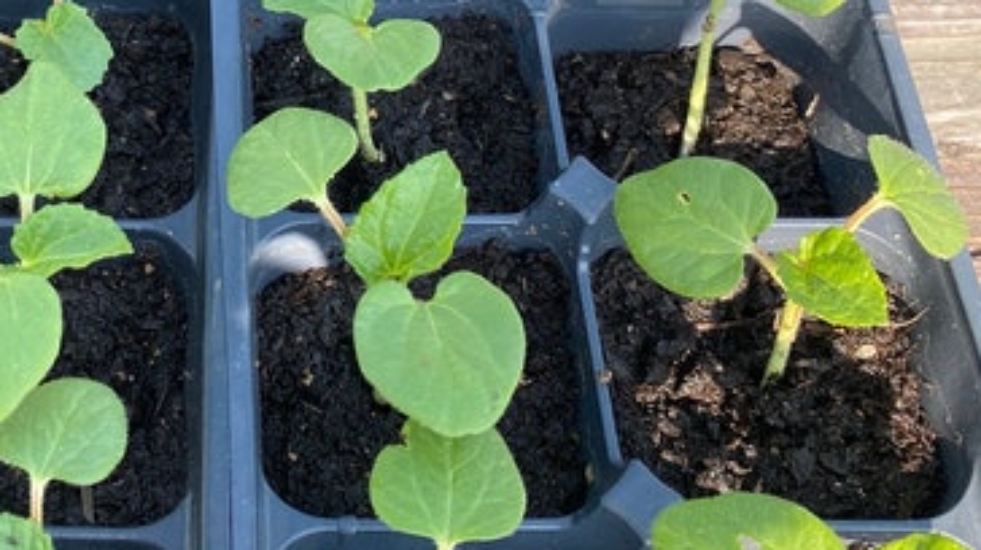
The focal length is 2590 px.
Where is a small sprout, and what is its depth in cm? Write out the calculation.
Position in the image: (812, 273)
Opposite edges: (623, 235), (966, 241)
Span in the image = √((966 - 623)² + (241 - 235)²) = 343 px
Real span ≈ 5.6 cm
Depth = focal length · real span / span in the image = 2590 · 5.6 / 343 = 42.3 cm
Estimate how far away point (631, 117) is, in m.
0.493
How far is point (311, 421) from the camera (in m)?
0.448
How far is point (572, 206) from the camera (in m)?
0.461
